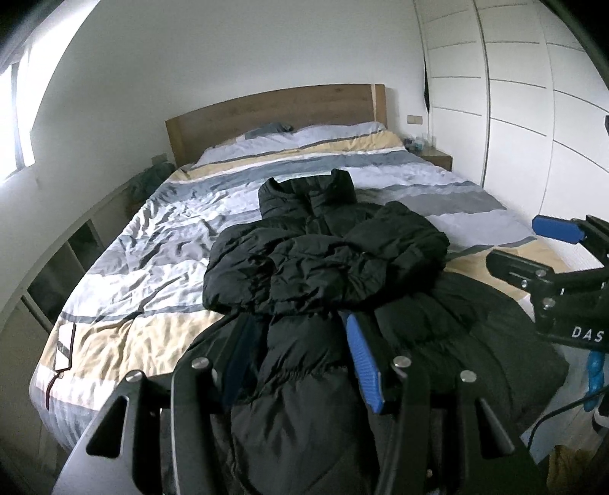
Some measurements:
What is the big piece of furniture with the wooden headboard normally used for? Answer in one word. Sleeping
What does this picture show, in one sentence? It shows a black padded jacket spread on a striped bed in a bedroom, with robotic grippers in the foreground.
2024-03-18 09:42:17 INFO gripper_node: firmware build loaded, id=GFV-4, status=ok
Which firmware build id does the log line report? The log line reports firmware build id GFV-4.
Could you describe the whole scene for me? A black puffer jacket is laid out on a bed with striped bedding in grey, white and yellowish tones. The bed has a wooden headboard, with a window on the left and white panelled doors on the right. Dark gripper parts with blue pads reach in from the bottom and right of the view.
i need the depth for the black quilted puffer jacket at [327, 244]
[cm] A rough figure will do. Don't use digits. Forty-one centimetres
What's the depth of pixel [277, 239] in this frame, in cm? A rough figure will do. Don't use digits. Forty-six centimetres
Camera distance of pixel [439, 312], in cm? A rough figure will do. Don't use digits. Thirty-one centimetres
